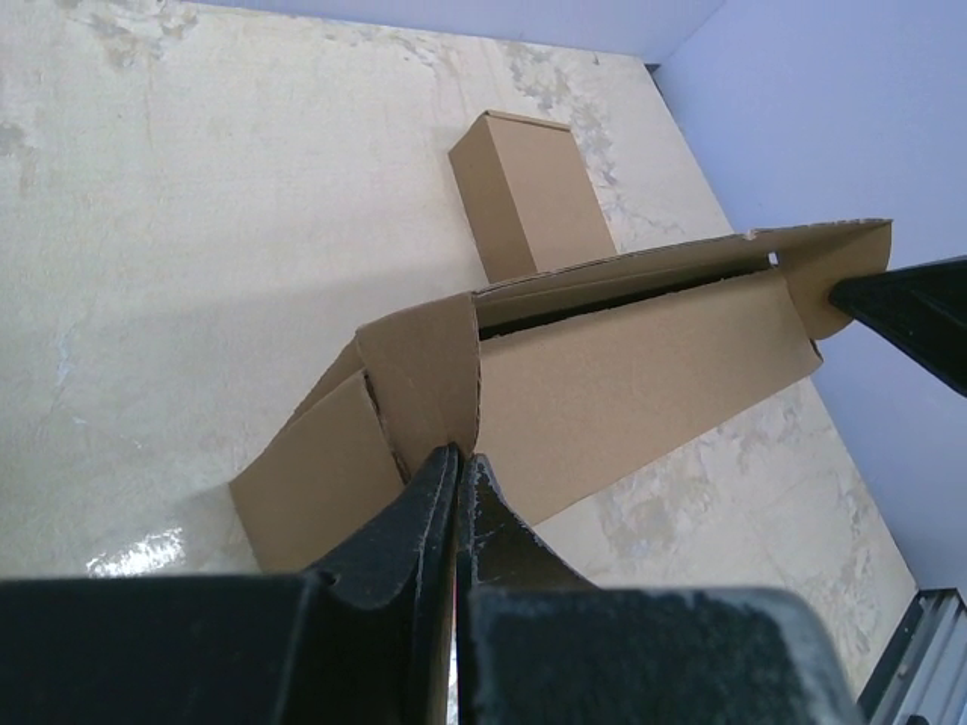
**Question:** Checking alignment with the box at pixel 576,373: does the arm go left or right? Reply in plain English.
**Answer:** In the photo, the box at pixel 576,373 is found to the right of the gripper.

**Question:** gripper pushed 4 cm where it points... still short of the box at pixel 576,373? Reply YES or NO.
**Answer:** YES

